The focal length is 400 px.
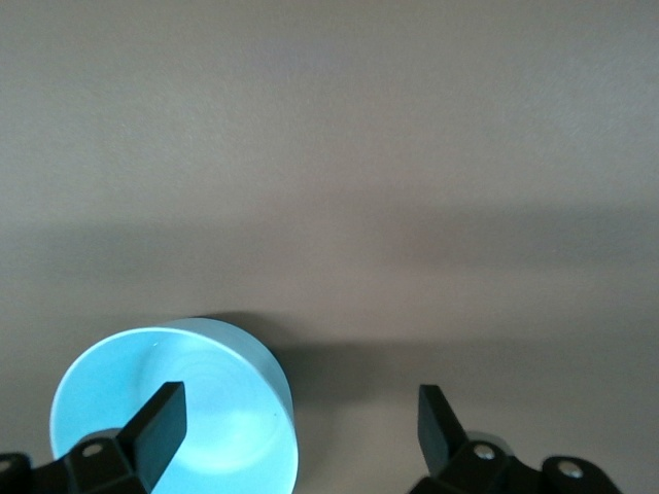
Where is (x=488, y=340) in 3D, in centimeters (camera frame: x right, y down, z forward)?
(8.2, 4.8, 20.8)

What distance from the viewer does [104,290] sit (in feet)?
0.726

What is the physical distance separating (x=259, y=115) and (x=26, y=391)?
21.6cm

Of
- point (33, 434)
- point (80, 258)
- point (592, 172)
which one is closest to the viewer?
point (592, 172)

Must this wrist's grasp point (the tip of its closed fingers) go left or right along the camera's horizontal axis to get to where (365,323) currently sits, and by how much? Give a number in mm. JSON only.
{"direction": "right", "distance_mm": 28}

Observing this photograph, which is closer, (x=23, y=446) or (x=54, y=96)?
(x=54, y=96)

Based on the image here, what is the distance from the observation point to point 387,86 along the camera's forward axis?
19.1 centimetres

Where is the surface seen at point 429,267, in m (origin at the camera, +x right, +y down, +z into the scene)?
(0.050, 0.009, 0.204)

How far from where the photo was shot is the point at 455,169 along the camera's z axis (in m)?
0.195

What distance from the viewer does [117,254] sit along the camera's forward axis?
21.7cm

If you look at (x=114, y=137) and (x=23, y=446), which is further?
(x=23, y=446)

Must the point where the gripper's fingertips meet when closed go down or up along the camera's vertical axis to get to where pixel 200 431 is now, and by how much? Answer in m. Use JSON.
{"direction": "down", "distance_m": 0.046}

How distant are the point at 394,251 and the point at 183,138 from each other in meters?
0.122

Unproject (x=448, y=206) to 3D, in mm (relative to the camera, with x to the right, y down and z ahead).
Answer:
(58, -21, 198)

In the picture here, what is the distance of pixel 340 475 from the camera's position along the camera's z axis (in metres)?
0.229

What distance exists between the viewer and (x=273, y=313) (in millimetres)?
215

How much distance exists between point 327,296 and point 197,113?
0.377 ft

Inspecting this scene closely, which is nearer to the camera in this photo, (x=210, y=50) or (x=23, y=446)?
(x=210, y=50)

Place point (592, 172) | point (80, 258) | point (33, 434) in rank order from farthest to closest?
1. point (33, 434)
2. point (80, 258)
3. point (592, 172)

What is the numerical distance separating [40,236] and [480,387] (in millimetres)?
255

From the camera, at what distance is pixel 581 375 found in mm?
207

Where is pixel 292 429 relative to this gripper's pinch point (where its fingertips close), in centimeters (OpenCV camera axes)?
(-0.6, 1.9, 0.9)

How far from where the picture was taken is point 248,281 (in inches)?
8.38

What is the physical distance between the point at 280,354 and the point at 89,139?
0.501ft

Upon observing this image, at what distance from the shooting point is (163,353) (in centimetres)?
22.1

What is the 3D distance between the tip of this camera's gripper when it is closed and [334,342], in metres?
0.053

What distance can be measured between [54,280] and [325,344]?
0.157m
